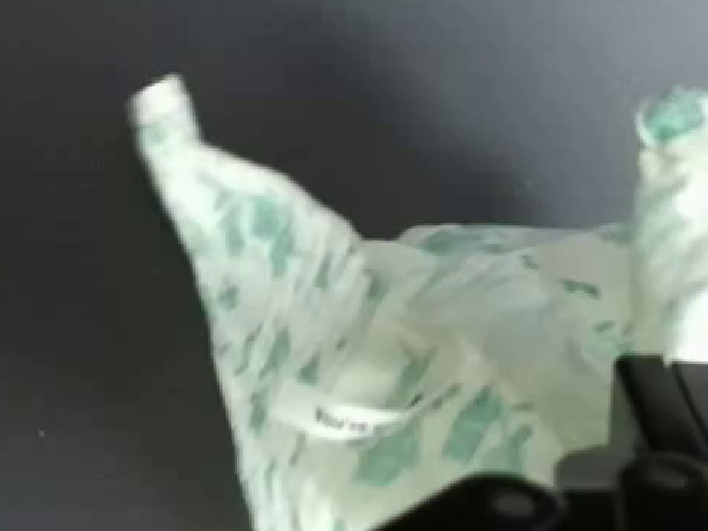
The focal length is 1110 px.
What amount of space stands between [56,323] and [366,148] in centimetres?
11.7

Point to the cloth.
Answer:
[467,365]

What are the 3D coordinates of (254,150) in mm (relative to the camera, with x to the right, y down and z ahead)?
(-31, -37, 365)

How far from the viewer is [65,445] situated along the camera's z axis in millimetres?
384

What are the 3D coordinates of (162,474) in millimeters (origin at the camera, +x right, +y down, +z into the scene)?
(-65, 72, 387)

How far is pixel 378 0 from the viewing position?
13.98 inches

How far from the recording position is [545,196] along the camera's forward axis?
14.51 inches

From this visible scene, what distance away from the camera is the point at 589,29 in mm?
357

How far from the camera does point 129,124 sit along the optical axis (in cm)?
36.3

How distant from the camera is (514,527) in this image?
114 millimetres

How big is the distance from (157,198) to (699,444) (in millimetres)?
258

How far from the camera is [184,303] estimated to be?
0.375 m

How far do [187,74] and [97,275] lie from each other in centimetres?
7.2

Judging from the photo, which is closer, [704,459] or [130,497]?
[704,459]

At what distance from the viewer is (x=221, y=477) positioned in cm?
38.8

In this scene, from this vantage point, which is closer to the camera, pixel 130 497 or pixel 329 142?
pixel 329 142

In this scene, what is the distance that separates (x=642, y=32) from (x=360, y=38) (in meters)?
0.092

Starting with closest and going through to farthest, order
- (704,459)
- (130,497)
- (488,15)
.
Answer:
(704,459)
(488,15)
(130,497)
